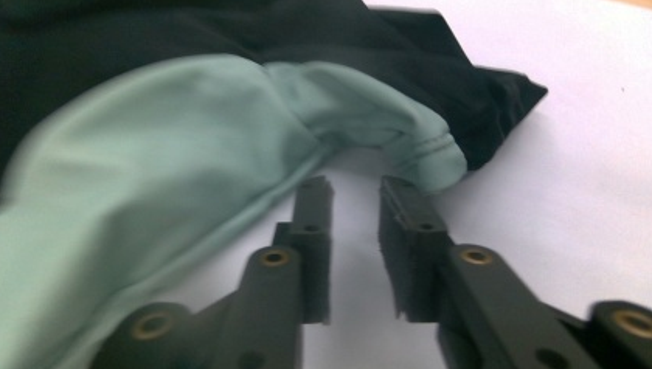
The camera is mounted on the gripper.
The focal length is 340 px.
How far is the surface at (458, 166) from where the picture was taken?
0.10 m

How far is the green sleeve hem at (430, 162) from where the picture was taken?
0.10 m

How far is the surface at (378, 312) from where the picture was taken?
0.11 m

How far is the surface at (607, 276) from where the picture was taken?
0.12 m

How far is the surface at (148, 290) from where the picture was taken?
0.09 m

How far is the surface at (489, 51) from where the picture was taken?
0.18 m

